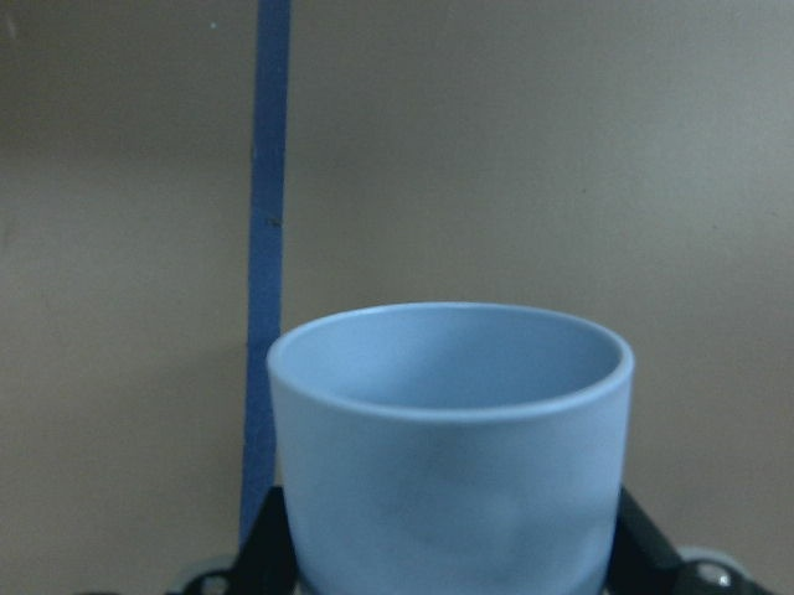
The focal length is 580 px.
From what the wrist cam shows, up or down to be dead-on the cup at (450,434)?
up
